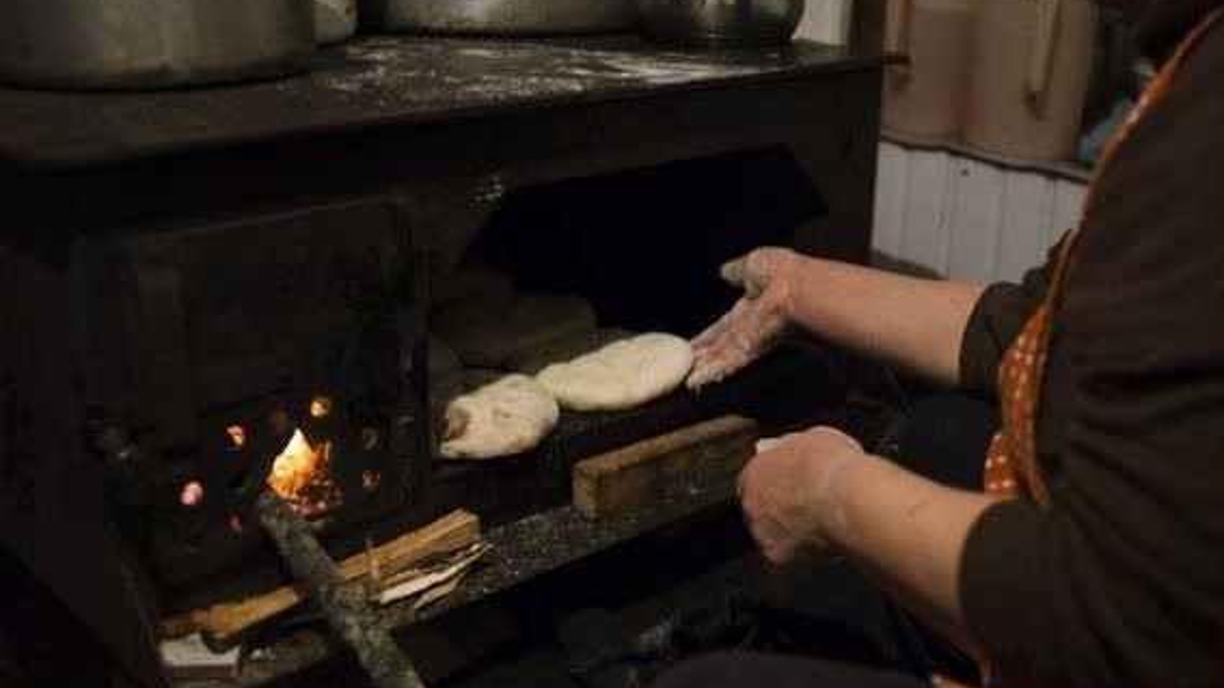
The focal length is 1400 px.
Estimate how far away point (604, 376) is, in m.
1.70
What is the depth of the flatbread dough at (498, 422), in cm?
152.2
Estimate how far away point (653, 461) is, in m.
1.65
